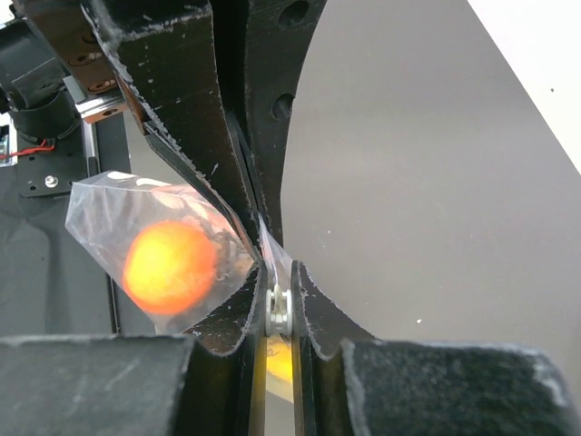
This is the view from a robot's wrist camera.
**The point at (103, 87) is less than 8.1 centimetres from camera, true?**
no

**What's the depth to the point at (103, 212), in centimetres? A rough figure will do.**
21 centimetres

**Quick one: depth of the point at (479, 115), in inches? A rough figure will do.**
24 inches

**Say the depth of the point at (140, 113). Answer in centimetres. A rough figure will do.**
13 centimetres

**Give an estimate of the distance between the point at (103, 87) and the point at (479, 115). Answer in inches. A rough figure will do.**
25 inches

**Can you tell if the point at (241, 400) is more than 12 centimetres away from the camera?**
no

